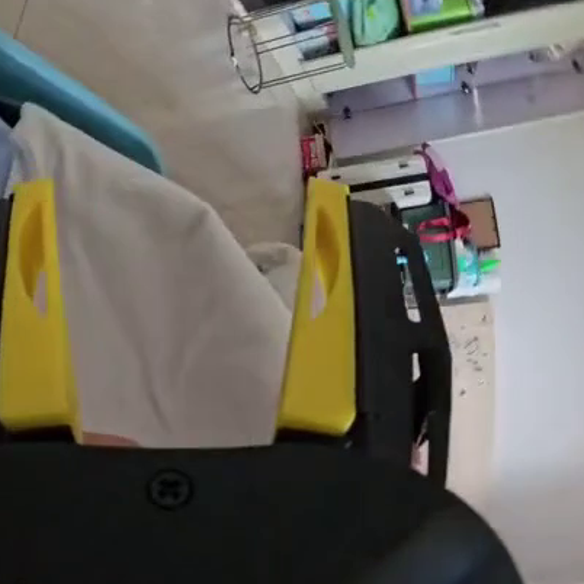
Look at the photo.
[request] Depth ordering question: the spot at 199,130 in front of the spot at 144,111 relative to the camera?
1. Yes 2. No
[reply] 2
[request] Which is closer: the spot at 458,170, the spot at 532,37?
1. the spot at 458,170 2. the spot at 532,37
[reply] 2
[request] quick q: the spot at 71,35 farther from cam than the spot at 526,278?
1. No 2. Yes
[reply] 1
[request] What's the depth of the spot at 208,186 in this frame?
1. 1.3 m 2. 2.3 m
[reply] 1
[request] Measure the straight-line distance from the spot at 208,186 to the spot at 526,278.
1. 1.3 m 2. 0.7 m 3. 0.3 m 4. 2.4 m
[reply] 4
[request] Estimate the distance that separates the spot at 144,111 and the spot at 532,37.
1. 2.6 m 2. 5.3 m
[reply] 1
